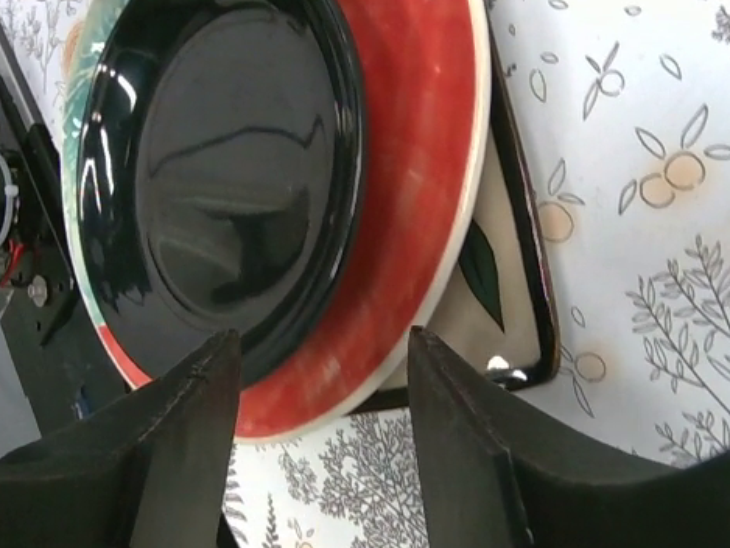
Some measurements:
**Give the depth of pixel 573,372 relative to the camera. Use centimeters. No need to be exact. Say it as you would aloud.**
eighteen centimetres

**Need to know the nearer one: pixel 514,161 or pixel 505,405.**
pixel 505,405

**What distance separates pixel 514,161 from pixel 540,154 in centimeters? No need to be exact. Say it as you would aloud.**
two centimetres

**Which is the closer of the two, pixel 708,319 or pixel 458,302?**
pixel 708,319

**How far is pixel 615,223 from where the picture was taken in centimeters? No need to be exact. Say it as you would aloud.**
seventeen centimetres

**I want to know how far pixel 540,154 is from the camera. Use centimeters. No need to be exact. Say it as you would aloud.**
eighteen centimetres

